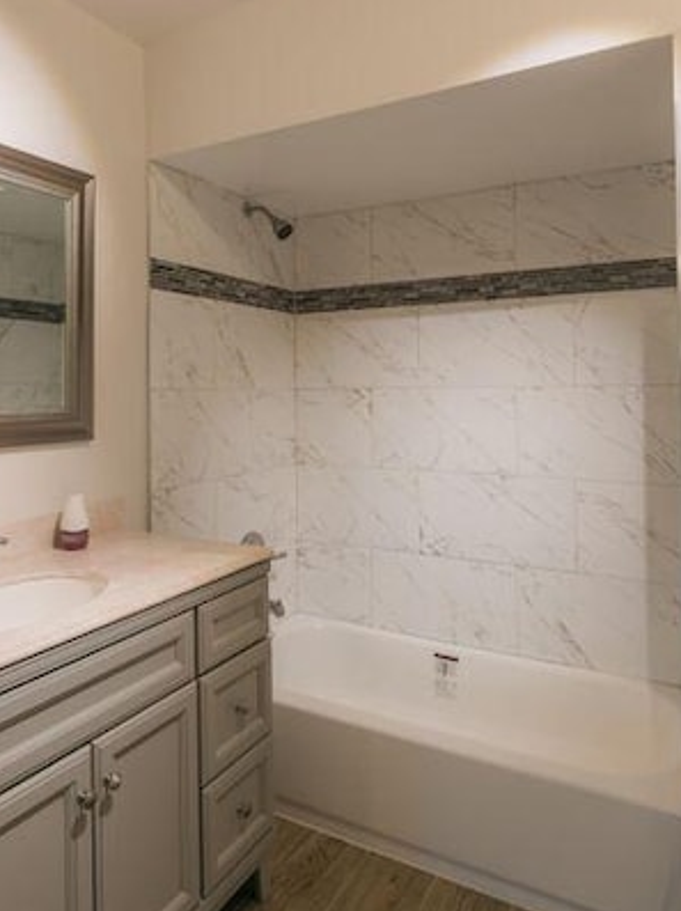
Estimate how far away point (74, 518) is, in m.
1.931
